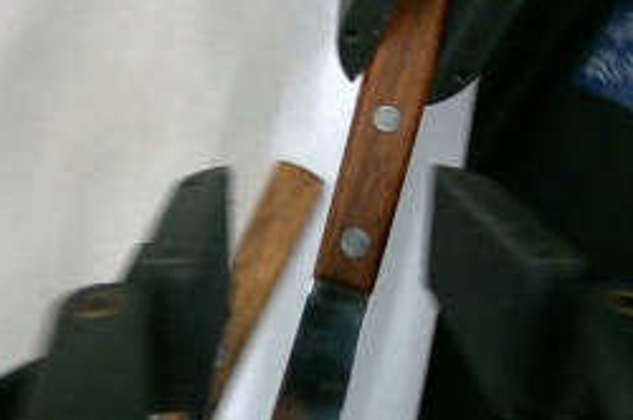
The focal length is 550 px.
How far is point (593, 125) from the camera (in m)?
0.21
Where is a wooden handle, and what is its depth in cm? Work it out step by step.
Position in the image: (398, 77)
Edges: (367, 70), (428, 88)
Size in the image = sqrt((428 - 367)^2 + (88 - 70)^2) = 64 px
Real size: about 1.2 cm
Distance = focal length * real size / size in the image = 550 * 1.2 / 64 = 10.3 cm
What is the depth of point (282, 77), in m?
0.18
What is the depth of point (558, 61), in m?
0.23
